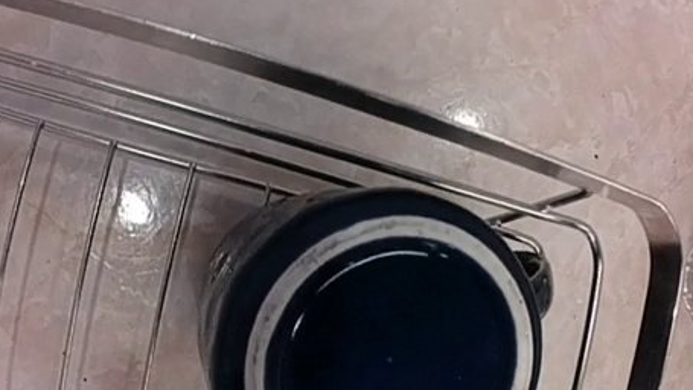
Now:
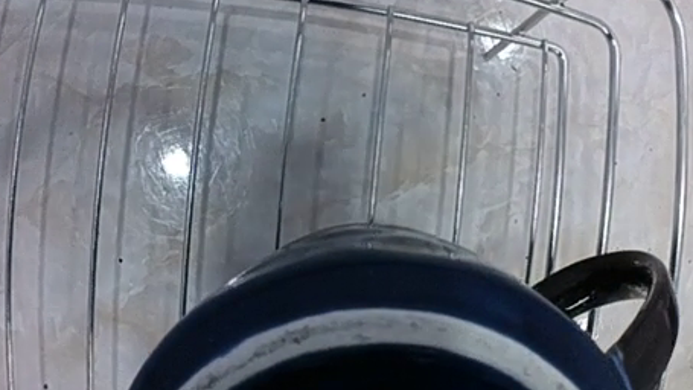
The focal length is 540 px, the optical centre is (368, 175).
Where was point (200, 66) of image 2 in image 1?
[170, 219]
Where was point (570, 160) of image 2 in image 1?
hidden
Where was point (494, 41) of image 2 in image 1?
hidden
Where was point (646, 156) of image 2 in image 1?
[569, 322]
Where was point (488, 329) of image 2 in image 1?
moved
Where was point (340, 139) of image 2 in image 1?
hidden
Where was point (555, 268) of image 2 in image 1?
out of view
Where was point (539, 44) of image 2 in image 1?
hidden
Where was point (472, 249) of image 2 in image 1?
out of view
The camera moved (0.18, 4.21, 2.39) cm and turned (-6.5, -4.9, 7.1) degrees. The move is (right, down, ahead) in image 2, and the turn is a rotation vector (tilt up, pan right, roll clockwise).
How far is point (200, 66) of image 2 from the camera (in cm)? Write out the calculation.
Match in image 1: (170, 219)
Lens distortion: too large to triangulate
Depth by eye: about 18.8 cm
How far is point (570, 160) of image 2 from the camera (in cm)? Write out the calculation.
Match in image 1: hidden, so can't triangulate
Depth by eye: about 22.5 cm
